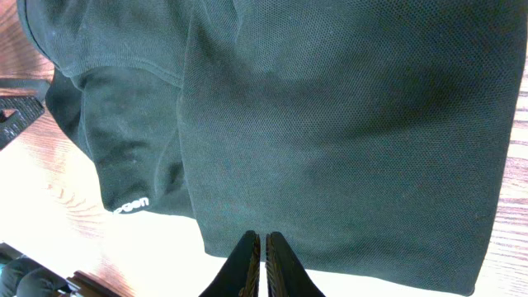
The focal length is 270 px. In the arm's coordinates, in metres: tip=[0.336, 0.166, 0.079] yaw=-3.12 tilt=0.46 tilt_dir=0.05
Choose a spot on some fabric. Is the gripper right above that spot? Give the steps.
Fabric: pixel (303, 119)
Going straight down, the gripper lands at: (312, 169)
Error right in the image ≈ -0.007 m
Error up in the image ≈ 0.027 m
Image right, in the arm's axes = (cos(yaw), sin(yaw)) = (cos(-3.12), sin(-3.12)) = (-1.000, -0.022)
Image up, in the arm's axes = (-sin(yaw), cos(yaw)) = (0.022, -1.000)
Move = error right × image right + error up × image up = -0.007 × (-1.000, -0.022) + 0.027 × (0.022, -1.000) = (0.008, -0.027) m
Goal = tip + move = (0.336, 0.166) + (0.008, -0.027) = (0.344, 0.139) m
Distance to move = √(0.008² + (-0.027)²) = 0.028 m
Lined up (within 0.02 m)? 0.028 ≥ 0.02, so no
